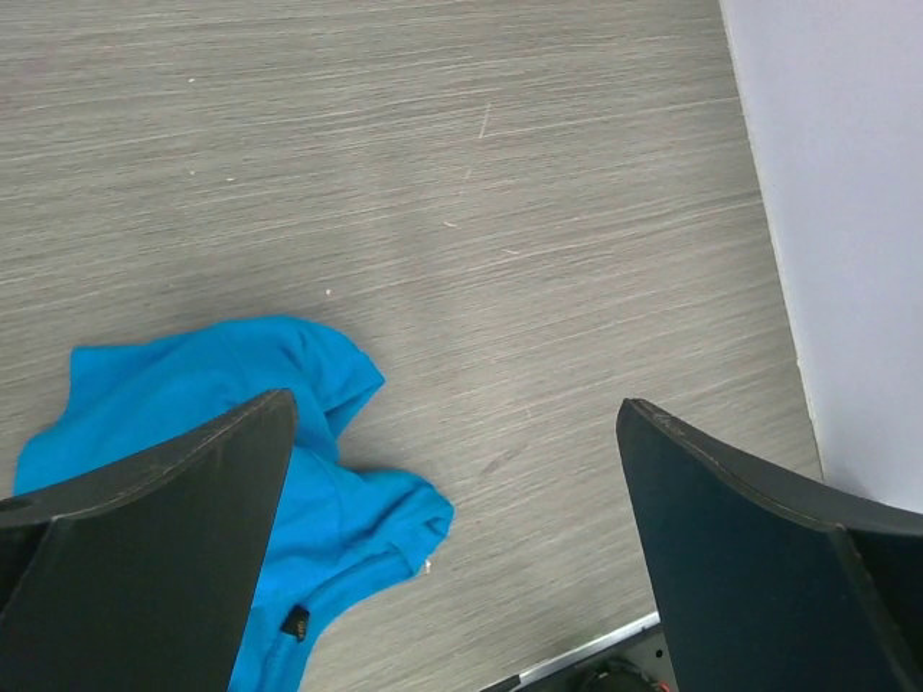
Relative to the jaws, the side-to-side position of the bright blue t-shirt at x=354, y=534 is 2.4 inches to the left.
For the fingertips to be even with the bright blue t-shirt at x=354, y=534, the arm must advance 1.7 inches.
